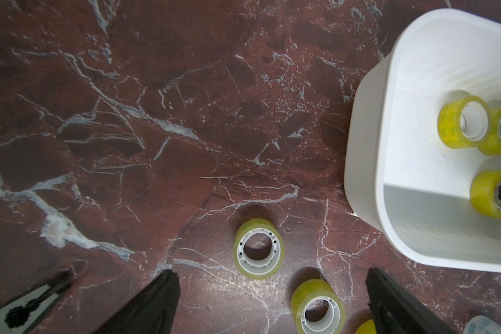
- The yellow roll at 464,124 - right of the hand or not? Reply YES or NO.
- YES
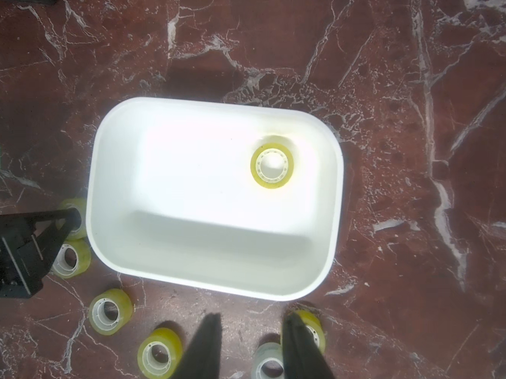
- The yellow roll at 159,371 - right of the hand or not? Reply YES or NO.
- NO
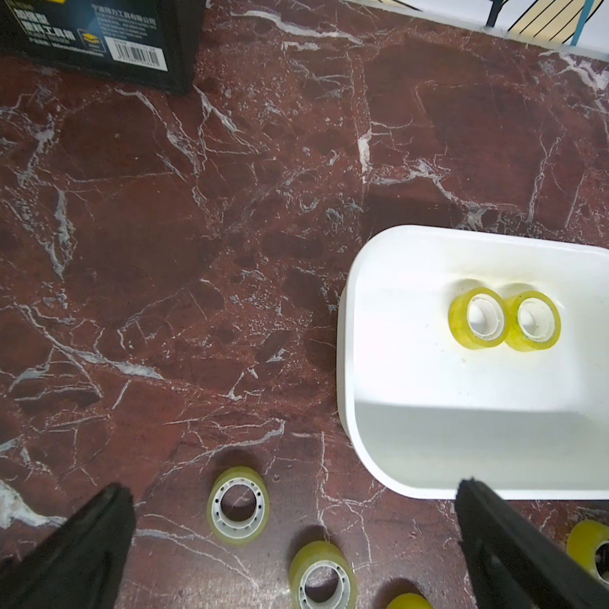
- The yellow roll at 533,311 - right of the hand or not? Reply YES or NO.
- YES
